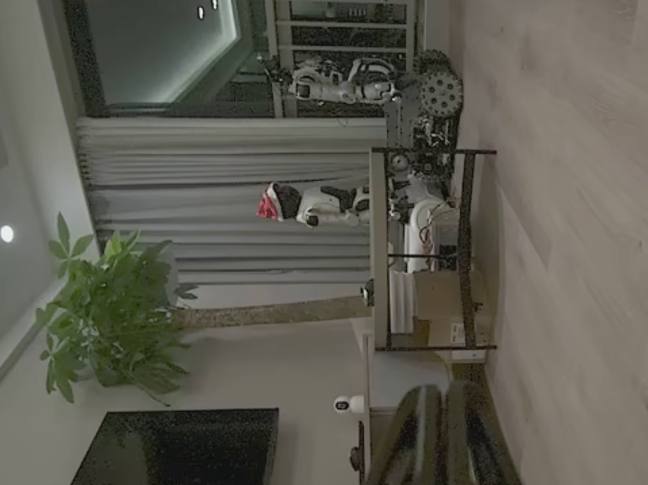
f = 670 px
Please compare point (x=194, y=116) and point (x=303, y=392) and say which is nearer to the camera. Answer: Point (x=303, y=392)
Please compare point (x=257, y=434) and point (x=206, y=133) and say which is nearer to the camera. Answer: Point (x=257, y=434)
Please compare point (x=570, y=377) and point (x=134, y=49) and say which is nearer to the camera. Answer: Point (x=570, y=377)
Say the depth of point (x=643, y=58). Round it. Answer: Around 1.1 meters
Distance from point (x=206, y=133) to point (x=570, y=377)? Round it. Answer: Around 2.9 meters
